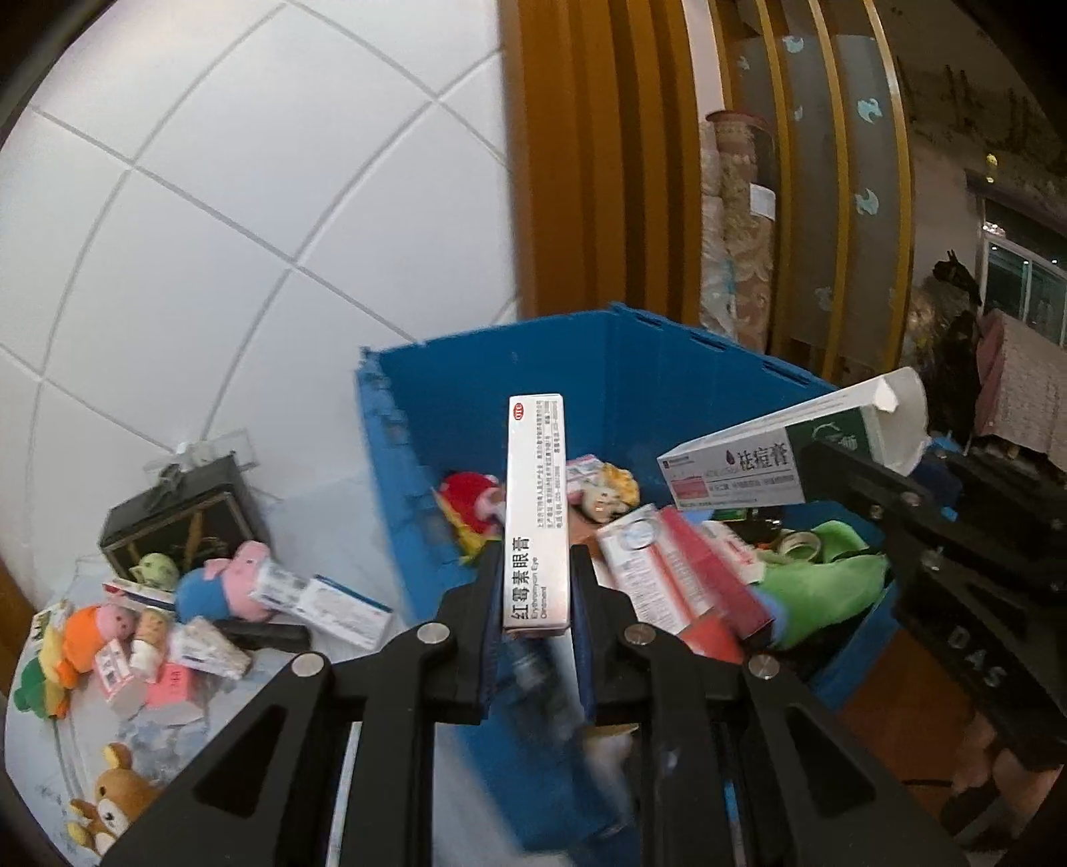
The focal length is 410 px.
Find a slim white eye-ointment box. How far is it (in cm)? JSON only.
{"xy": [535, 516], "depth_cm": 10.8}
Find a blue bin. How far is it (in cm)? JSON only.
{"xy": [642, 383], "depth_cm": 59.4}
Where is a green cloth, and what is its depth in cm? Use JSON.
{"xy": [820, 594], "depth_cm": 25.3}
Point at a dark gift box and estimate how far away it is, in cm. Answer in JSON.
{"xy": [198, 516], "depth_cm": 43.9}
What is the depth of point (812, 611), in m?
0.25
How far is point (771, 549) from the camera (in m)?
0.36
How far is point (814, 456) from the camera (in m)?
0.11
